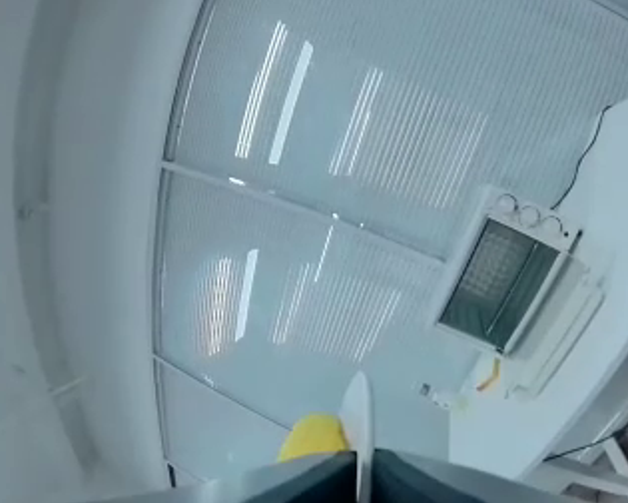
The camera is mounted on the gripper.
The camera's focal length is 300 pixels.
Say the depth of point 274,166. roughly 1.17 m
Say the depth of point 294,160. roughly 1.14 m
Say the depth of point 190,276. roughly 1.45 m
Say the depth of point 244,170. roughly 1.22 m
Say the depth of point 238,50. roughly 1.14 m
